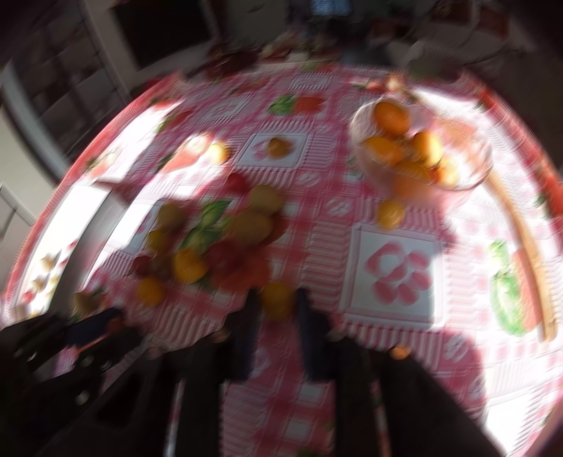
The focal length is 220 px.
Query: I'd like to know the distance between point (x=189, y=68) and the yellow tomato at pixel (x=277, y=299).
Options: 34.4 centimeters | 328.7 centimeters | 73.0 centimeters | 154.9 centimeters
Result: 328.7 centimeters
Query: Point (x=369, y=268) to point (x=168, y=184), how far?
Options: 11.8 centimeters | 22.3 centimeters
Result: 22.3 centimeters
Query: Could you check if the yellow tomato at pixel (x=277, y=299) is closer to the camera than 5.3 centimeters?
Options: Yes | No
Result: No
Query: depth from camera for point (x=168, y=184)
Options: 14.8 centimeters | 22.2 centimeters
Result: 22.2 centimeters
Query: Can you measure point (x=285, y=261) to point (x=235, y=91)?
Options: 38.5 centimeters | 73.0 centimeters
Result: 38.5 centimeters
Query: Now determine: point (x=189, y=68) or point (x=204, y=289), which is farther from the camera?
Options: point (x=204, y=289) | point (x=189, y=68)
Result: point (x=189, y=68)
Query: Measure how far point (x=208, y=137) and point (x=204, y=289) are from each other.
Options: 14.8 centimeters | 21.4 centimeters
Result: 21.4 centimeters
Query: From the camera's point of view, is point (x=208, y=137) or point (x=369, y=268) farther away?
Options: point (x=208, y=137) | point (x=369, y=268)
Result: point (x=208, y=137)
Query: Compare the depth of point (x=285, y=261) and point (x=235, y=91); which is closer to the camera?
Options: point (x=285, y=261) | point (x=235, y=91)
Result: point (x=285, y=261)
